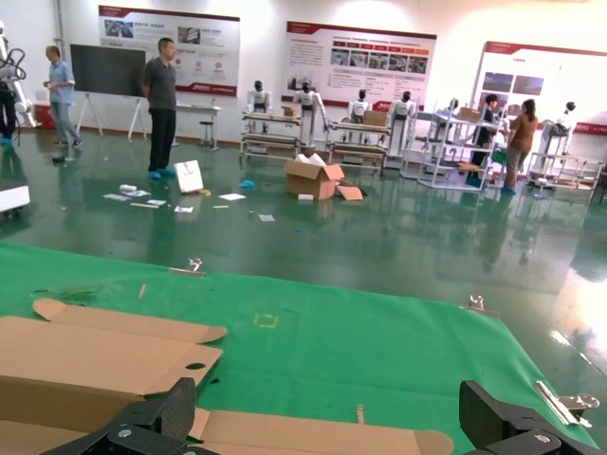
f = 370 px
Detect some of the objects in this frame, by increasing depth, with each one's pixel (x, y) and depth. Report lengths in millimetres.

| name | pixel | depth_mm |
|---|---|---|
| brown cardboard box | [222, 432] | 405 |
| brown cardboard box | [76, 369] | 420 |
| brown cardboard box | [302, 178] | 4092 |
| brown cardboard box | [465, 114] | 4794 |
| white humanoid robot | [400, 111] | 5560 |
| white humanoid robot | [310, 100] | 5646 |
| black display board | [96, 69] | 5650 |
| white humanoid robot | [357, 109] | 5692 |
| brown cardboard box | [371, 118] | 5699 |
| white humanoid robot | [259, 100] | 5789 |
| white table | [211, 111] | 5946 |
| black stool | [207, 143] | 6157 |

